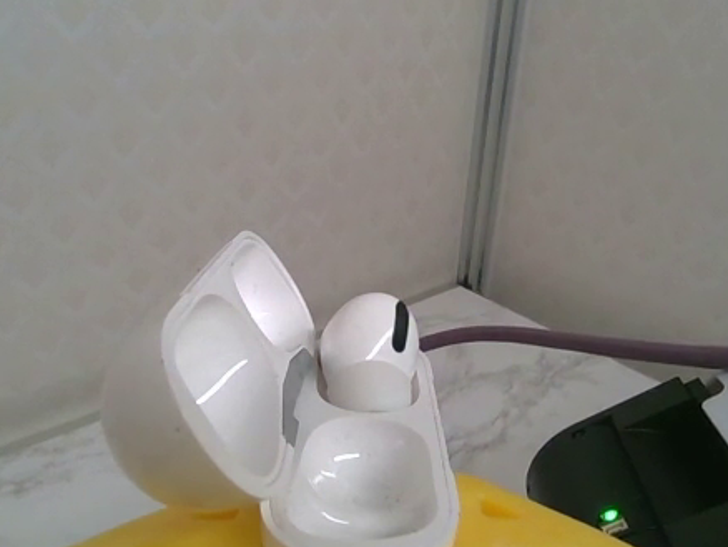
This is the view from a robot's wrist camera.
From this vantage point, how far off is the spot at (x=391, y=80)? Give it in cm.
Looks like 77.1 cm.
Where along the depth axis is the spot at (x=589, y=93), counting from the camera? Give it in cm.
I'd estimate 80.2 cm.
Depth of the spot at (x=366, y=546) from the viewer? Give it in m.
The depth is 0.062 m.
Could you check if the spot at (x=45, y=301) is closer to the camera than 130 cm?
yes
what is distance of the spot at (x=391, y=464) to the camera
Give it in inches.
Depth: 3.0 in.
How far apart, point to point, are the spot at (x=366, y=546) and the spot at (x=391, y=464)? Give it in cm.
The distance is about 1.6 cm.
